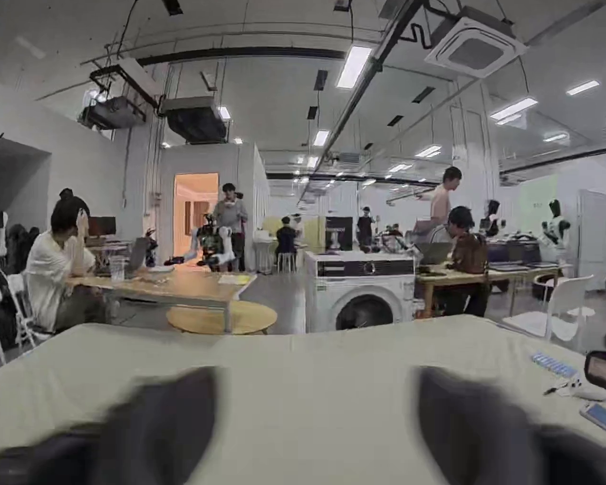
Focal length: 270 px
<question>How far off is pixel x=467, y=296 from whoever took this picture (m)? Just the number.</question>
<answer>2.09</answer>
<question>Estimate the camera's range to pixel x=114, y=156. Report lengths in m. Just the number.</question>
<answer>4.88</answer>
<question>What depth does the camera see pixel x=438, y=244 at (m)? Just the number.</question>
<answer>1.84</answer>
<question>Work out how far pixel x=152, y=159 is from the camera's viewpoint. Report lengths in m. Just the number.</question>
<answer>5.42</answer>
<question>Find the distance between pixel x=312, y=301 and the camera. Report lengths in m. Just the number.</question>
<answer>1.51</answer>
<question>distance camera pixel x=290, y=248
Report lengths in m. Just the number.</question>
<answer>6.25</answer>
